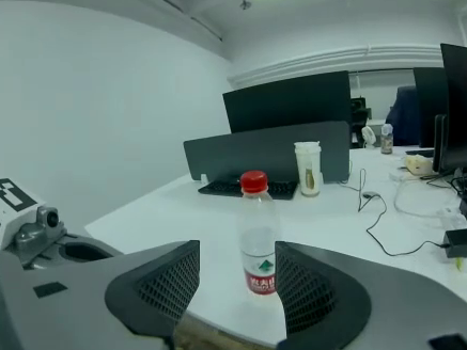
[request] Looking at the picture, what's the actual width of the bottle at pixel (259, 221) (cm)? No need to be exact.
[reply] 5 cm
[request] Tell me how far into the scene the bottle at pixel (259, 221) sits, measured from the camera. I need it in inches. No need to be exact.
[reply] 7 in
